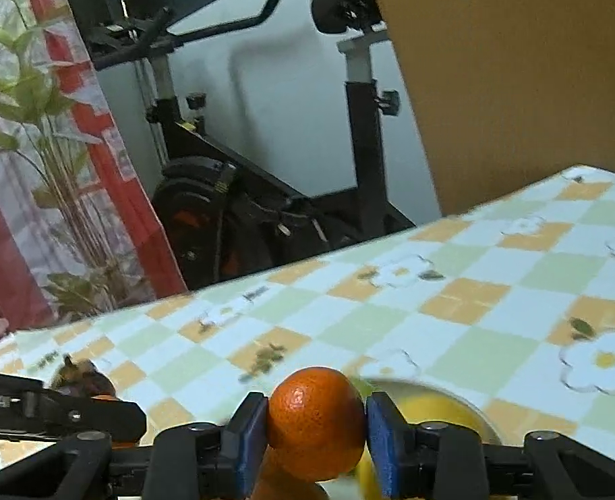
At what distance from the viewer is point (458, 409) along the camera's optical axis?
188 mm

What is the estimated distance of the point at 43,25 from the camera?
1.042 m

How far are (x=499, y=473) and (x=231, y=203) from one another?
1219 millimetres

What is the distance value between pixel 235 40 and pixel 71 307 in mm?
875

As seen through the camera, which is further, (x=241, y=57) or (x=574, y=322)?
(x=241, y=57)

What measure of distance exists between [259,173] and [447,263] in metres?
0.844

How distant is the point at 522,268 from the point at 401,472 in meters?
0.315

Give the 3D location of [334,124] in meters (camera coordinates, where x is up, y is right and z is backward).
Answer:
(0.342, 0.072, -1.343)

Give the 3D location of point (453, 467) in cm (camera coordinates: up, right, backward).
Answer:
(-3.7, 2.5, -7.8)

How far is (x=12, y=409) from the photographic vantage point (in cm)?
12.9

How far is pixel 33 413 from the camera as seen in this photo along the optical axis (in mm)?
136

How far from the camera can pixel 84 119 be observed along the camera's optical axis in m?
1.144

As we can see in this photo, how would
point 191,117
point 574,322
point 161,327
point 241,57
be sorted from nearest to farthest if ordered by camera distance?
point 574,322
point 161,327
point 191,117
point 241,57

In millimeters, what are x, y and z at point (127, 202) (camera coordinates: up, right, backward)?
(125, -463, -1234)

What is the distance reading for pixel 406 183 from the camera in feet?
4.240

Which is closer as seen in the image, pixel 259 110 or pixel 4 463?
pixel 4 463

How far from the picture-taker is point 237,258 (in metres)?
1.351

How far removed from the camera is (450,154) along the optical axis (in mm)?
604

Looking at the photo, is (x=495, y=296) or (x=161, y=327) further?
(x=161, y=327)

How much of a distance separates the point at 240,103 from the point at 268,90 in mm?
118

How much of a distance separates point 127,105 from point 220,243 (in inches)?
24.90

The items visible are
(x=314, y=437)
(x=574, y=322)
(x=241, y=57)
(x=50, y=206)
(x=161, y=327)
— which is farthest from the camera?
(x=241, y=57)

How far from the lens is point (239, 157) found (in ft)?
4.030
